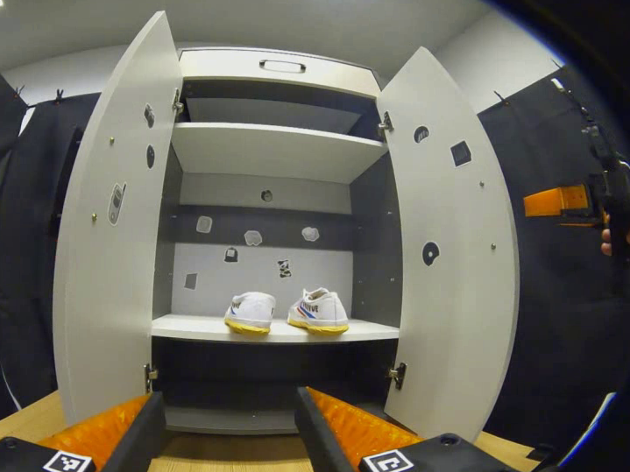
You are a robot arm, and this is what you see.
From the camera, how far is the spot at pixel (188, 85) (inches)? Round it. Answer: 21 inches
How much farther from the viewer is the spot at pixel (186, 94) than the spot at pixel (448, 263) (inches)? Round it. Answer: 7 inches
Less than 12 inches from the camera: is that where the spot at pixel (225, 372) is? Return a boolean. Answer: false
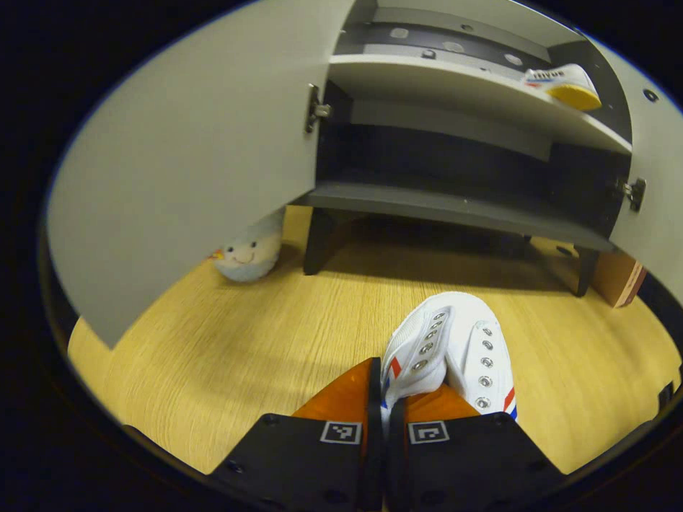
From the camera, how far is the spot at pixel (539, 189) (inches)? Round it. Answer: 15 inches
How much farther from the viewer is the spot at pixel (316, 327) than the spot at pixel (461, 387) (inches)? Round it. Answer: 5 inches
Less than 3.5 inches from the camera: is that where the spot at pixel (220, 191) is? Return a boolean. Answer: false
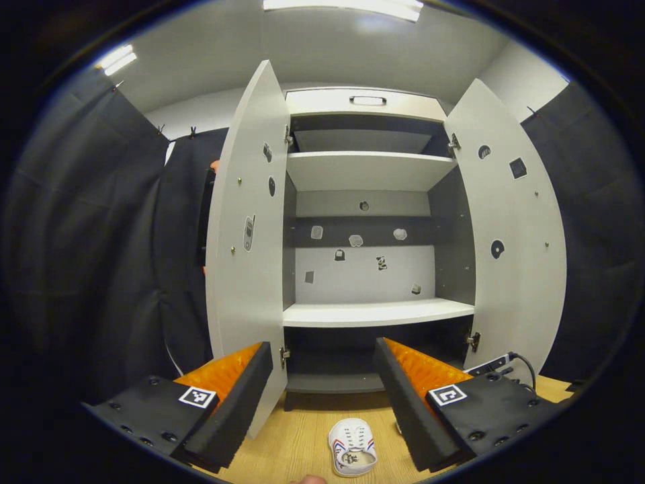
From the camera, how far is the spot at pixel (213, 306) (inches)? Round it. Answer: 7 inches
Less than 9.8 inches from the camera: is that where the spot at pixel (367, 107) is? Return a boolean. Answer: false
